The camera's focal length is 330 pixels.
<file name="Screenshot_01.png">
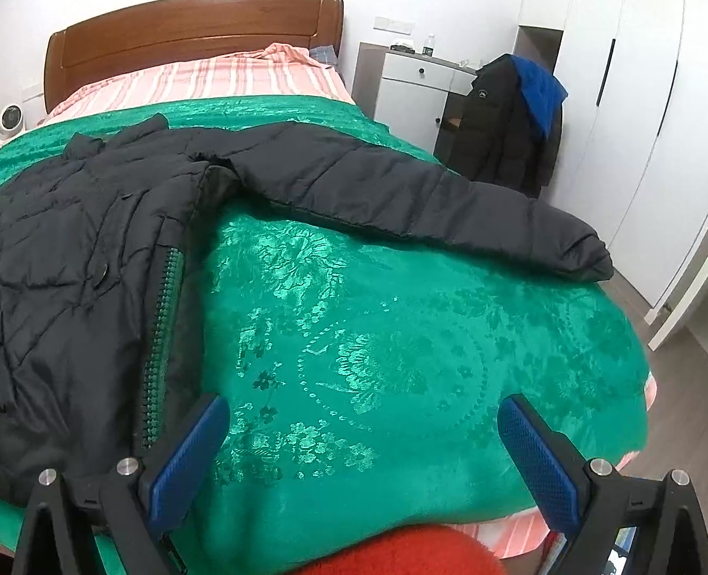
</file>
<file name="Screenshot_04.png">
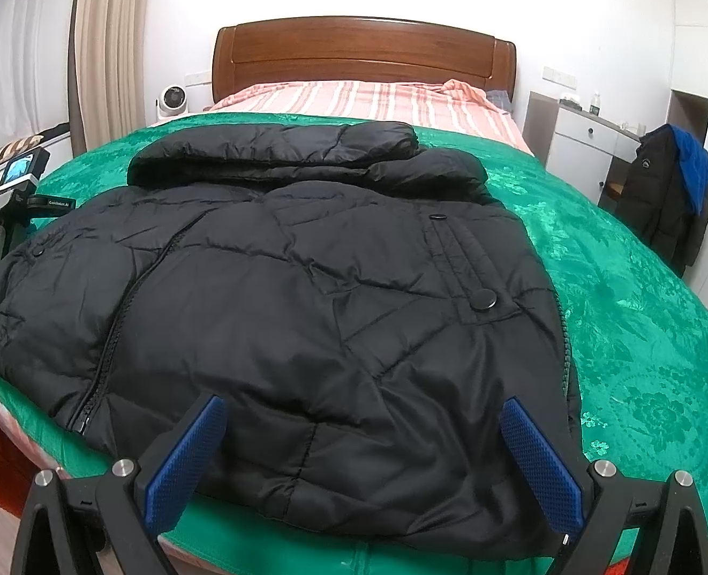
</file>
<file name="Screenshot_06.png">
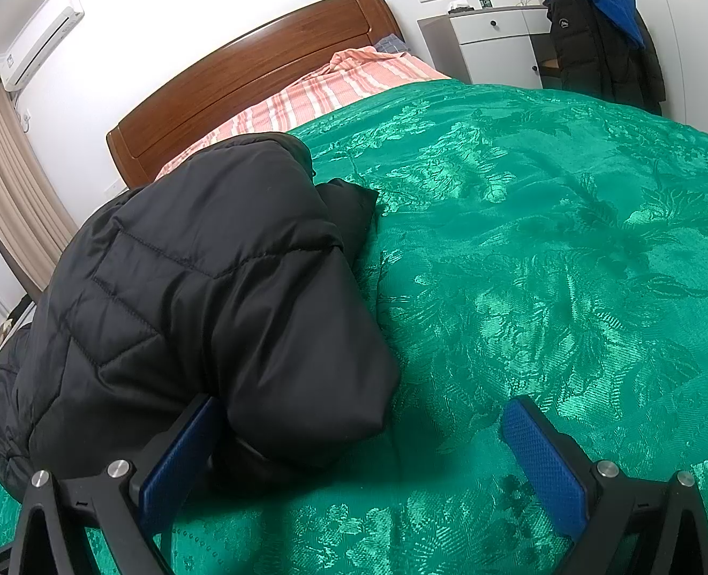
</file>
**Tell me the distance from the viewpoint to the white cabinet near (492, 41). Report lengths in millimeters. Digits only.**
1262

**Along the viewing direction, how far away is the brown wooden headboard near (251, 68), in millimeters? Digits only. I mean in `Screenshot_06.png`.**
1524

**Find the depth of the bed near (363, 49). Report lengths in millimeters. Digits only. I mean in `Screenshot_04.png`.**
1624

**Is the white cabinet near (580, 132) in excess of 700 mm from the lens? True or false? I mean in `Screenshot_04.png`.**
true

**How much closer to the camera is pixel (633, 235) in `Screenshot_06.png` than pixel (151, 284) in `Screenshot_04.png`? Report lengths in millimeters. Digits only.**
43

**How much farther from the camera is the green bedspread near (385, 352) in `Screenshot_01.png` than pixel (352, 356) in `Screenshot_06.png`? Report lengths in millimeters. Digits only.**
109

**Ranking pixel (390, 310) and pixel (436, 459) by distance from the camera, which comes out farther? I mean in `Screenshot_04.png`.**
pixel (390, 310)

